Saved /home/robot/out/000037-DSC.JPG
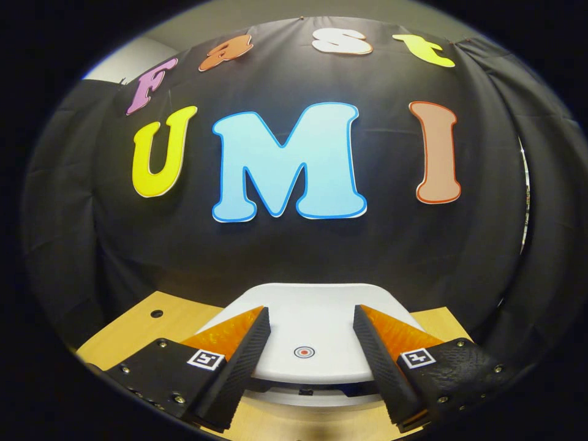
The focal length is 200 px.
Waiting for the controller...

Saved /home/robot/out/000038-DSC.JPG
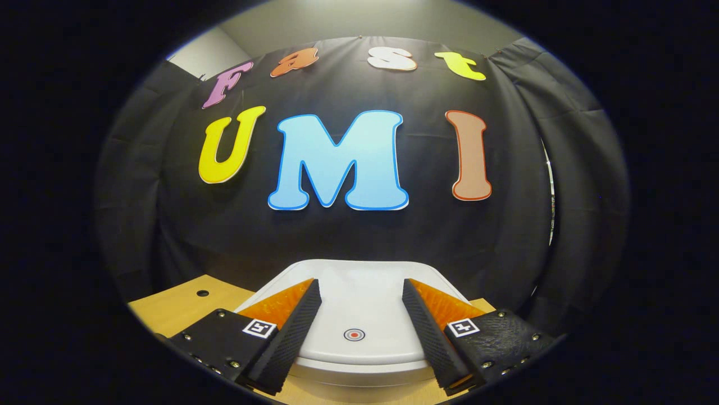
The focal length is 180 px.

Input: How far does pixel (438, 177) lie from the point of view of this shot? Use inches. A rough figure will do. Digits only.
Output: 16
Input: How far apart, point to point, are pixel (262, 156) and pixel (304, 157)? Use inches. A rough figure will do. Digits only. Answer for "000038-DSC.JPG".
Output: 6
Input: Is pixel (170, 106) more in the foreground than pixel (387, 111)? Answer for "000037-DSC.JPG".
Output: No
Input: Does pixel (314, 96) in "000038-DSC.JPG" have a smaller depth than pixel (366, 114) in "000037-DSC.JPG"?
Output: No
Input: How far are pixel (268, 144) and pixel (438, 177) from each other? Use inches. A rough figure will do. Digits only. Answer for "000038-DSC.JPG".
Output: 19
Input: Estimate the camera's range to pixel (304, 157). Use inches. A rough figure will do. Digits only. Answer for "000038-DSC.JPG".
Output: 16
